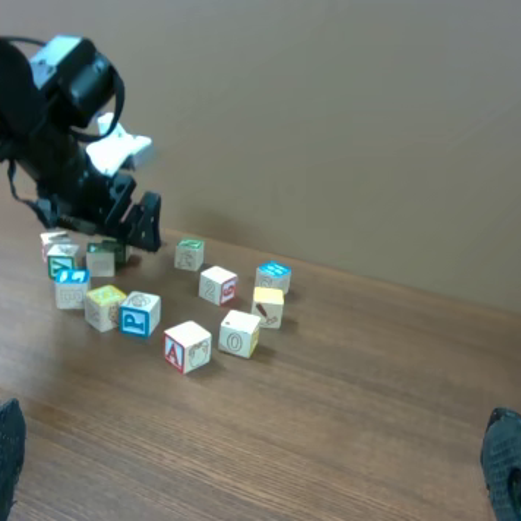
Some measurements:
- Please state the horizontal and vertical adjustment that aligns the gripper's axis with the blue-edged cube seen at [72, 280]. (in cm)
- 18.2 cm left and 14.4 cm down
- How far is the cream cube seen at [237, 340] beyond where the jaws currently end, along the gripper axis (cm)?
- 28.5 cm
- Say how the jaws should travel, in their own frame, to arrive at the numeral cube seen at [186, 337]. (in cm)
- 5.9 cm left, 15.8 cm down and 26.4 cm forward
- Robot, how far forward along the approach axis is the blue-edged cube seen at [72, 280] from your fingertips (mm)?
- 342 mm
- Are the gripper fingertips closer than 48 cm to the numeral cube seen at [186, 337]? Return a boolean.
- true
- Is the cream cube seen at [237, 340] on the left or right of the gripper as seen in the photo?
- left
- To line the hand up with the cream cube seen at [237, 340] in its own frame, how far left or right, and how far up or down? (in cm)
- 1.7 cm left and 17.4 cm down
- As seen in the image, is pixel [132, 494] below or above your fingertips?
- below
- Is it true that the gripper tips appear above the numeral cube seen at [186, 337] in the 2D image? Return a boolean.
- false
